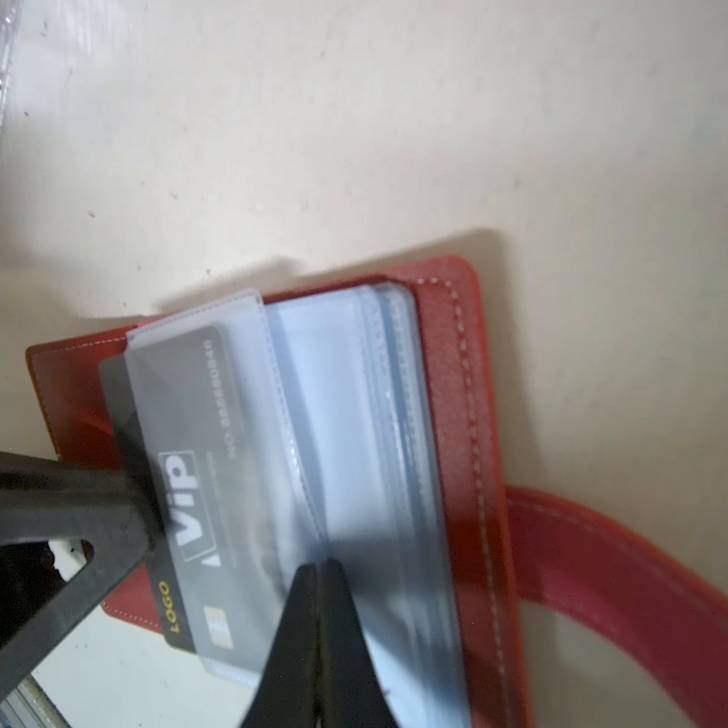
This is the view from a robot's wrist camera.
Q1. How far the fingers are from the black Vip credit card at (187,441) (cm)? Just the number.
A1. 4.7

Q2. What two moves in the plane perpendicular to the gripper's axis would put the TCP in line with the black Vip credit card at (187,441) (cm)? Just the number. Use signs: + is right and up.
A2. [-3.4, 2.0]

